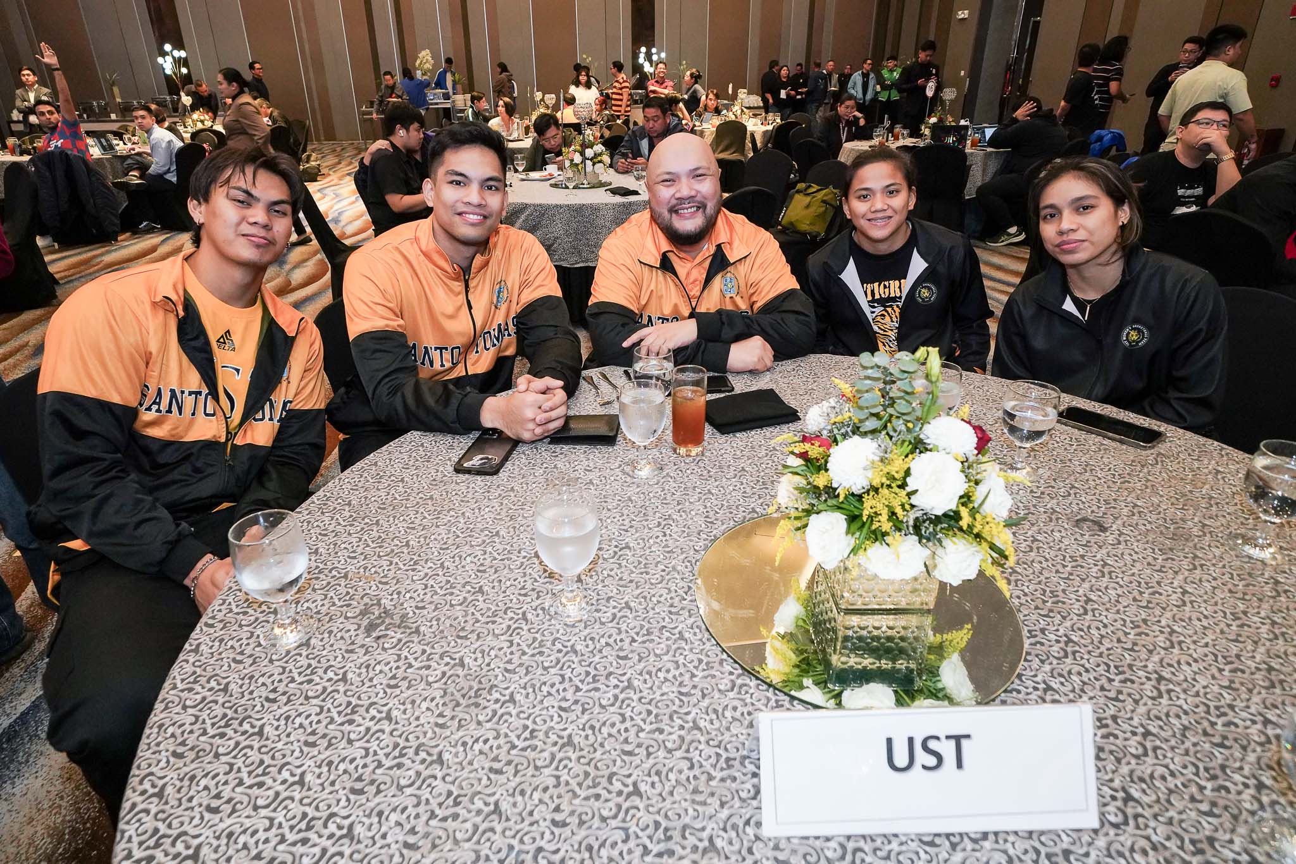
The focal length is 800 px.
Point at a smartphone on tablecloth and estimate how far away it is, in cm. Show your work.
Location: (1110, 427)
Edge pixels: (1058, 412), (1158, 441)
Span in pixels = sqrt((1158 - 1058)^2 + (441 - 412)^2) = 104 px
Physical span ≈ 15.7 cm
Distance = focal length * physical span / span in pixels = 800 * 15.7 / 104 = 120.8 cm
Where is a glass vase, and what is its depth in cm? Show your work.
Location: (871, 625)
Edge pixels: (814, 575), (922, 670)
Span in pixels = sqrt((922 - 814)^2 + (670 - 575)^2) = 144 px
Physical span ≈ 13.2 cm
Distance = focal length * physical span / span in pixels = 800 * 13.2 / 144 = 73.3 cm
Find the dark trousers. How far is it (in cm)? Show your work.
Location: (114, 658)
Edge pixels: (86, 780), (212, 513)
Span in pixels = sqrt((212 - 86)^2 + (780 - 513)^2) = 295 px
Physical span ≈ 38.4 cm
Distance = focal length * physical span / span in pixels = 800 * 38.4 / 295 = 104.1 cm
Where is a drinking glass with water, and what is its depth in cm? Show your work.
Location: (567, 542)
Edge pixels: (564, 481), (572, 623)
Span in pixels = sqrt((572 - 564)^2 + (623 - 481)^2) = 142 px
Physical span ≈ 14.8 cm
Distance = focal length * physical span / span in pixels = 800 * 14.8 / 142 = 83.4 cm
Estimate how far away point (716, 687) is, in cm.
73.2
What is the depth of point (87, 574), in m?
1.164
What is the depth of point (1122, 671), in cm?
74.9
